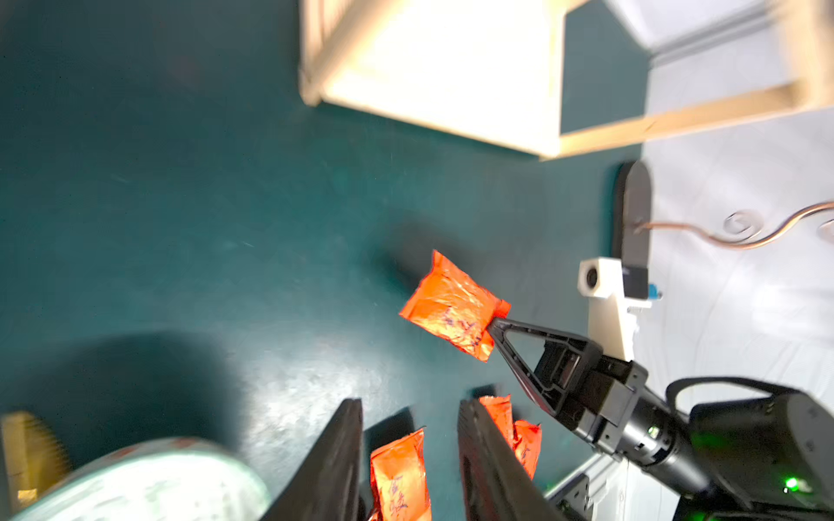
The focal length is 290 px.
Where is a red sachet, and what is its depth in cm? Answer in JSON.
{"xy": [450, 306], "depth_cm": 22.6}
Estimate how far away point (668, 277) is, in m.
0.56
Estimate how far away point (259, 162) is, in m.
0.19
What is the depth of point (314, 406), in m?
0.23
